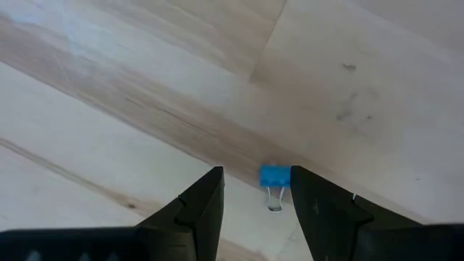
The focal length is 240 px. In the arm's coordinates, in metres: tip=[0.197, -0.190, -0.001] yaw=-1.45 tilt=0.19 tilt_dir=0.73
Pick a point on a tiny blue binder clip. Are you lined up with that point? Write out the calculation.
Tiny blue binder clip: at (274, 177)
Going straight down, the gripper lands at: (256, 166)
Error right in the picture ≈ 0.009 m
Error up in the picture ≈ -0.005 m
Picture right, in the arm's axes = (cos(yaw), sin(yaw)) = (cos(-1.45), sin(-1.45)) = (0.121, -0.993)
Picture up, in the arm's axes = (-sin(yaw), cos(yaw)) = (0.993, 0.121)
Move = error right × picture right + error up × picture up = 0.009 × (0.121, -0.993) + (-0.005) × (0.993, 0.121) = (-0.004, -0.010) m
Target = tip + move = (0.197, -0.190) + (-0.004, -0.010) = (0.193, -0.200) m
Distance to move = √((-0.004)² + (-0.010)²) = 0.011 m
Lined up (within 0.02 m)? 0.011 < 0.02, so yes
